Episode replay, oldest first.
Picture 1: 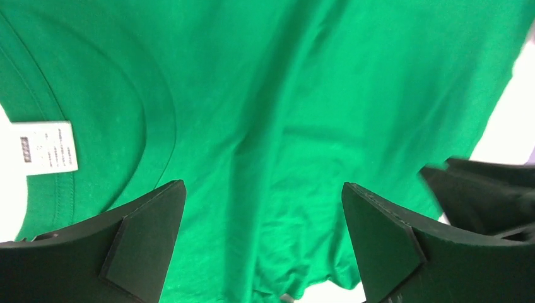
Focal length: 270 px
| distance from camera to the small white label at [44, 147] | 16.6 centimeters |
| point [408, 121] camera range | 32.6 centimeters |
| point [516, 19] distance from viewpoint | 35.0 centimeters |
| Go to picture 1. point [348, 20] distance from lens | 23.5 centimeters |
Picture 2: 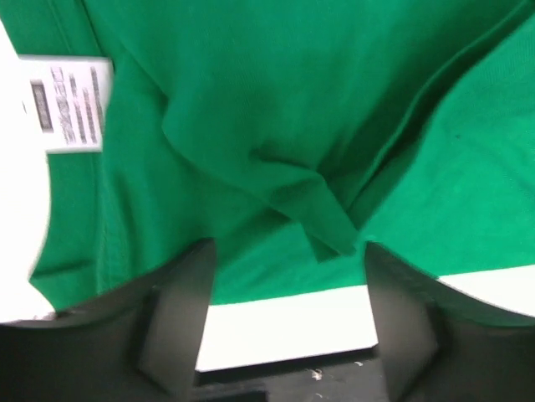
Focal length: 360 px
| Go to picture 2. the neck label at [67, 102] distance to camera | 13.6 centimeters |
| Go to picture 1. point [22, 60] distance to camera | 14.8 centimeters |
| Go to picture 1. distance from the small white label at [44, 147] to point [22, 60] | 5.1 centimeters |
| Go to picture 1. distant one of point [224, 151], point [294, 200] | Point [294, 200] |
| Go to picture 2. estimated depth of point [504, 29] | 13.8 centimeters |
